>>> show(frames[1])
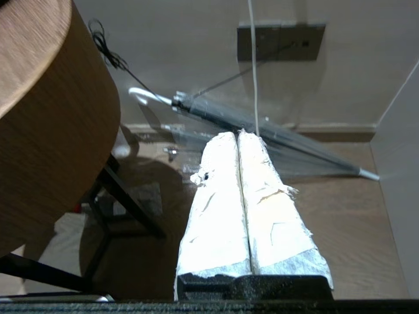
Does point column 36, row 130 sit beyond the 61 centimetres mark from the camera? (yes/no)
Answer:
no
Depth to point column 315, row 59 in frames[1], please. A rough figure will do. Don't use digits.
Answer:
sixty-two centimetres
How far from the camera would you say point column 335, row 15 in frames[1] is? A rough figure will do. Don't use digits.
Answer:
fifty-three centimetres
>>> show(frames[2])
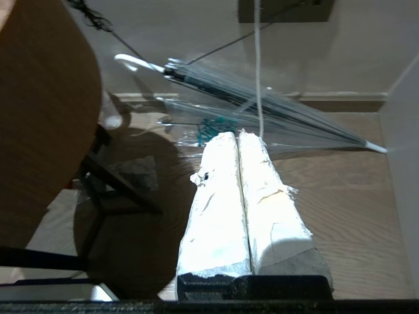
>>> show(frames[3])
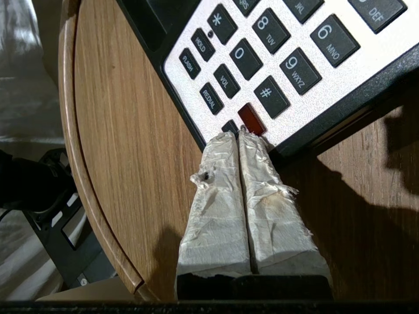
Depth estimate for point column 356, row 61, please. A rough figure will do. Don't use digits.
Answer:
nine centimetres
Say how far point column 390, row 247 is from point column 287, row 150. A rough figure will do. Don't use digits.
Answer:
seven centimetres
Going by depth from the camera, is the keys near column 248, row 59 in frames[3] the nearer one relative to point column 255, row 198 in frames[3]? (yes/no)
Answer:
no
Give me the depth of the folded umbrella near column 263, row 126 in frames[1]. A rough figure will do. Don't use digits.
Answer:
seventy-five centimetres
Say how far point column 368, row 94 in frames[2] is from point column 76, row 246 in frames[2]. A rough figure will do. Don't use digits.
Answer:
eighty-seven centimetres
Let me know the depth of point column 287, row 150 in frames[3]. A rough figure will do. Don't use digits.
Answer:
eleven centimetres
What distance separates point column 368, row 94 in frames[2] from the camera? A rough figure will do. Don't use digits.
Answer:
seventy-five centimetres
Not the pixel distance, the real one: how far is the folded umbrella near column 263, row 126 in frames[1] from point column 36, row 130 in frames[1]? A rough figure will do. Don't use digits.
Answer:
fifty-seven centimetres
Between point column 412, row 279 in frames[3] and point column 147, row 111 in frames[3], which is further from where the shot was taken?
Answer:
point column 147, row 111 in frames[3]
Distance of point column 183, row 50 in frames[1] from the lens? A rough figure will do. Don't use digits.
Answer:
sixty-two centimetres
